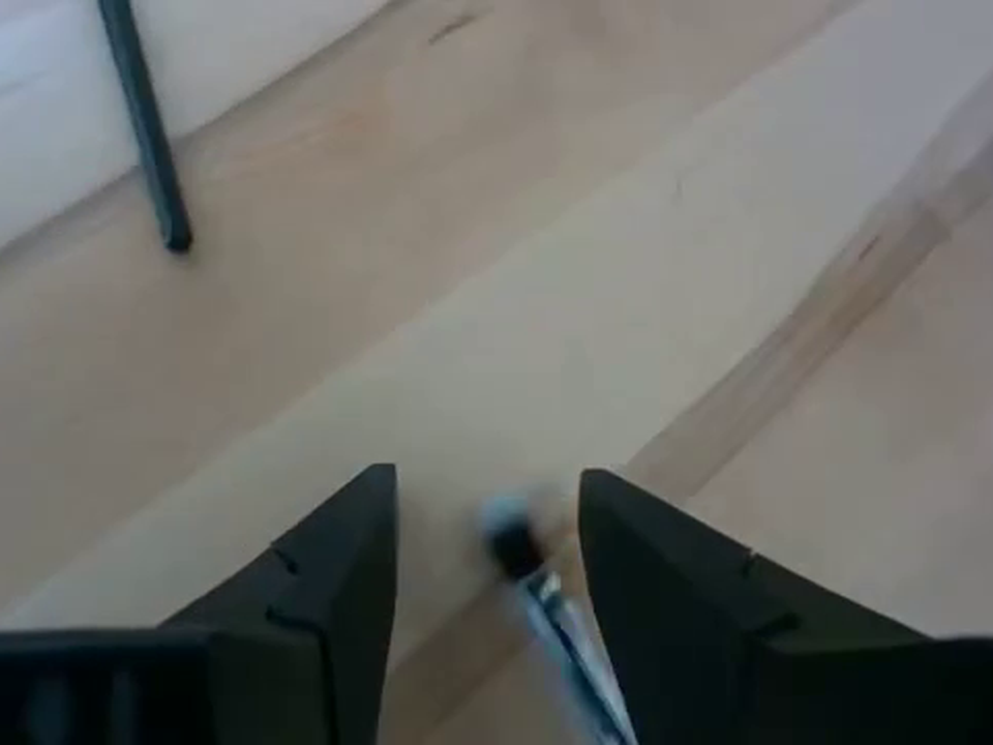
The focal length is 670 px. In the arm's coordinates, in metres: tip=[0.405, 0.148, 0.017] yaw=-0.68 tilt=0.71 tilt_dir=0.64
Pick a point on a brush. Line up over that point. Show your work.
Brush: at (543, 609)
Going straight down, the gripper lands at: (487, 500)
Gap right in the image ≈ 0.010 m
Gap up in the image ≈ -0.017 m
Image right, in the arm's axes = (cos(yaw), sin(yaw)) = (cos(-0.68), sin(-0.68)) = (0.778, -0.629)
Image up, in the arm's axes = (-sin(yaw), cos(yaw)) = (0.629, 0.778)
Move = gap right * image right + gap up * image up = 0.010 * (0.778, -0.629) + (-0.017) * (0.629, 0.778) = (-0.003, -0.020) m
Goal = tip + move = (0.405, 0.148) + (-0.003, -0.020) = (0.402, 0.128) m
Length of the move = sqrt((-0.003)^2 + (-0.020)^2) = 0.02022 m
Lined up already (within 0.02 m)? 0.02022 >= 0.02, so no
